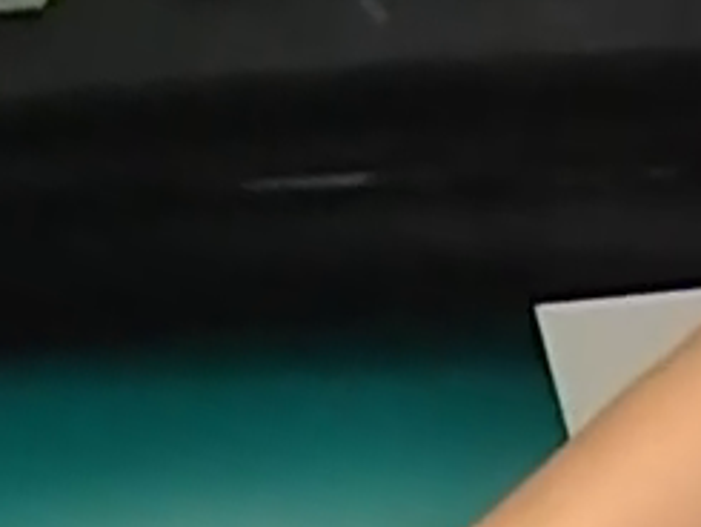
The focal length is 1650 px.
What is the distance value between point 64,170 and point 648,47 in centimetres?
13.4

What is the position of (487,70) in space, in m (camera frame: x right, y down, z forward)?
(0.030, -0.043, 0.373)

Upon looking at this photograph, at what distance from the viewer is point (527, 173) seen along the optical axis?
15.70 inches

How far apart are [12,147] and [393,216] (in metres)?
0.093

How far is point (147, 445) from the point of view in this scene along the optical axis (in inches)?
17.38

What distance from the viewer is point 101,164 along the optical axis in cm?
37.5

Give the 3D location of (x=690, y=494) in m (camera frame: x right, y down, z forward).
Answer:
(0.068, 0.046, 0.344)

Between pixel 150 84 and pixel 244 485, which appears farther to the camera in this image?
pixel 244 485

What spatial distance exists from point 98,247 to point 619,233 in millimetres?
126

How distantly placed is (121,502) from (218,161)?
11.6 centimetres

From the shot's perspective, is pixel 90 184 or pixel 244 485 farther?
pixel 244 485

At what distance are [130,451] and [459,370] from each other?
90mm

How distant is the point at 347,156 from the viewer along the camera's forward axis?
387mm

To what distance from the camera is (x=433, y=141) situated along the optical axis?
0.387 m

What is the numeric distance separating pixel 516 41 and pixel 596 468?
0.095m

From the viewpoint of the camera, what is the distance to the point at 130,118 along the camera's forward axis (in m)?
0.367

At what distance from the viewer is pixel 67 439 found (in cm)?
43.7

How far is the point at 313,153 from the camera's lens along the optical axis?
386 millimetres

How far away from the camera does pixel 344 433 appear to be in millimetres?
446

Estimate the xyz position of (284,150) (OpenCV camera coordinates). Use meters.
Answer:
(-0.015, -0.026, 0.383)
